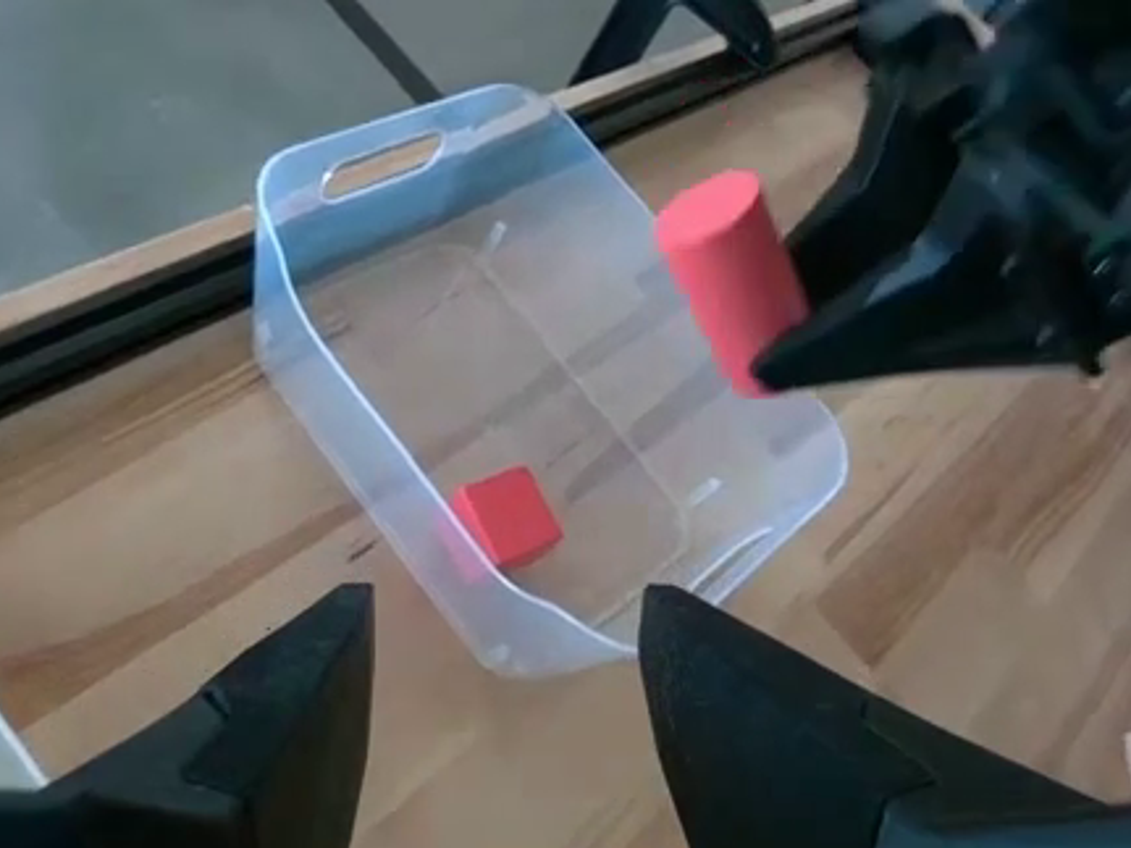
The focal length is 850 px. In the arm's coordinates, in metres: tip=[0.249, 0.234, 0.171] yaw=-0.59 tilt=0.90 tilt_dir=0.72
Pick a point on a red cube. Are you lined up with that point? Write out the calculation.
Red cube: pixel (502, 515)
Going straight down, the gripper lands at: (295, 818)
Offset right in the picture ≈ 0.059 m
Offset up in the picture ≈ 0.099 m
Picture right, in the arm's axes = (cos(yaw), sin(yaw)) = (cos(-0.59), sin(-0.59)) = (0.831, -0.556)
Picture up, in the arm's axes = (-sin(yaw), cos(yaw)) = (0.556, 0.831)
Move = offset right × picture right + offset up × picture up = 0.059 × (0.831, -0.556) + 0.099 × (0.556, 0.831) = (0.104, 0.049) m
New position = tip + move = (0.249, 0.234) + (0.104, 0.049) = (0.353, 0.283) m
Distance to move = √(0.104² + 0.049²) = 0.115 m
Lined up (within 0.02 m)? 0.115 ≥ 0.02, so no
